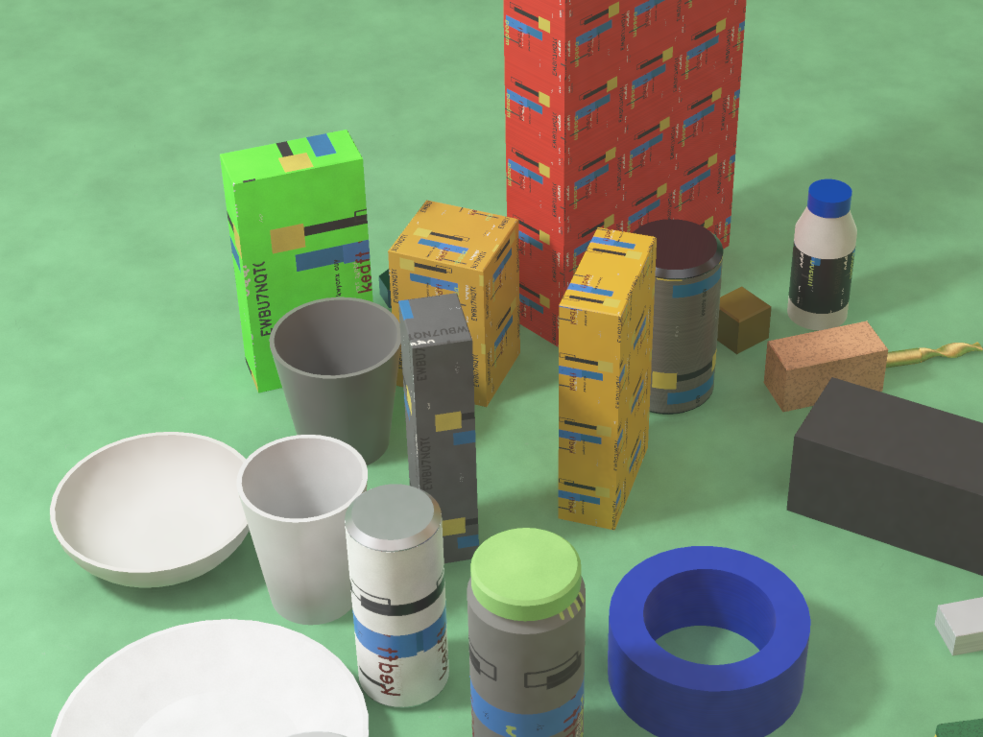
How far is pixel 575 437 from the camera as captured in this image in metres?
1.196

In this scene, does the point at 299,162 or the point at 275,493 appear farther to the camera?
the point at 299,162

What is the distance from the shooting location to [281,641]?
3.729 feet

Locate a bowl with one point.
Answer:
[152,509]

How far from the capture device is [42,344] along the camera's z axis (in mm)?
1398

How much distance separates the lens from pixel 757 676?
1073mm

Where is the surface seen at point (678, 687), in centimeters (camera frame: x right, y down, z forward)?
(10.3, 17.6, 106.9)

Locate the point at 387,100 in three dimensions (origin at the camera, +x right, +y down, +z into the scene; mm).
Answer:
(-89, -230, 1656)

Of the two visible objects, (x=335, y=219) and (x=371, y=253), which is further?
(x=371, y=253)

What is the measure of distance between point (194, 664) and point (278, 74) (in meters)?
0.705

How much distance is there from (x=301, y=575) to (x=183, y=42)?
74.8cm

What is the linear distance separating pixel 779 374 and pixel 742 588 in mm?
222

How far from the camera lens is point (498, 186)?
1.548m

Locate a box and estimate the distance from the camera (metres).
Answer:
(822,360), 1.306 metres

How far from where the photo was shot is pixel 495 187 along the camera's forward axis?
5.075 feet

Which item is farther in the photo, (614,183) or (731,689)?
(614,183)

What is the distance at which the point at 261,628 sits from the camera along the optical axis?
1142 millimetres

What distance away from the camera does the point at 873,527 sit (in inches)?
47.94

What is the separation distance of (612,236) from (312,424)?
0.768ft
